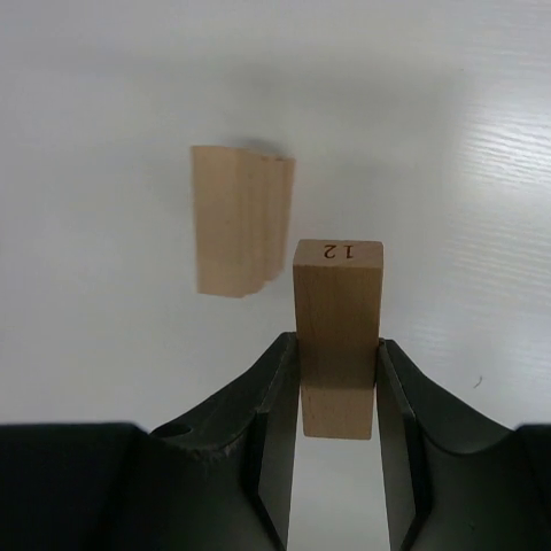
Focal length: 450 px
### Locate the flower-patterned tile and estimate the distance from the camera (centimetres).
can't see any flower-patterned tile

### At which pixel can you see the tower, and how far away, in centimetres?
(241, 218), 23.1 cm

